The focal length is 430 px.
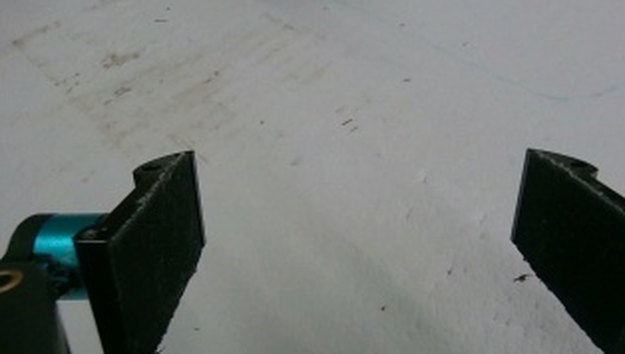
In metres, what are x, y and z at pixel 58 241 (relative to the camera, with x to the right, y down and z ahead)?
(-0.047, 0.012, 0.080)

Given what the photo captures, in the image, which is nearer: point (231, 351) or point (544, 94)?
point (231, 351)

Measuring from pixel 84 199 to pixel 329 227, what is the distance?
0.350 feet

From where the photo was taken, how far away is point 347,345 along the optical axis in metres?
0.137

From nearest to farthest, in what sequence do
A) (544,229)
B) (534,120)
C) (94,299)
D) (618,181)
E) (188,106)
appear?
(94,299) → (544,229) → (618,181) → (534,120) → (188,106)

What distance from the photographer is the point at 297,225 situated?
0.168 metres

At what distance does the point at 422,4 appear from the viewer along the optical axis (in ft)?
0.854

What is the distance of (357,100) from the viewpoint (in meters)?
0.211

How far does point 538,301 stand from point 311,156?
104 mm

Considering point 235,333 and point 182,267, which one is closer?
point 182,267

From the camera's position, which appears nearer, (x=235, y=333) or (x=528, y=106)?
(x=235, y=333)

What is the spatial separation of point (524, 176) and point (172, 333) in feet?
0.393

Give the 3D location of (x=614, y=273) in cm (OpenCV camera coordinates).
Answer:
(5.5, 1.8, 7.6)

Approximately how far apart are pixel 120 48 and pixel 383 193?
183mm

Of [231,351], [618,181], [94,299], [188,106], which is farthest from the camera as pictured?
[188,106]

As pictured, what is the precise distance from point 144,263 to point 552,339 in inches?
4.87

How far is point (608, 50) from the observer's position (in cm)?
22.0

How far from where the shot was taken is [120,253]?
0.073 m

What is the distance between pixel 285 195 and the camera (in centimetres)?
17.8

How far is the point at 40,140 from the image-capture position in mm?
214

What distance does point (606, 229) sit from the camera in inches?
3.07

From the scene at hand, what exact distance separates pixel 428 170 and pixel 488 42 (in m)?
0.098

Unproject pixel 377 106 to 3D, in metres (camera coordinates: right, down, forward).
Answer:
(0.031, -0.033, 0.208)
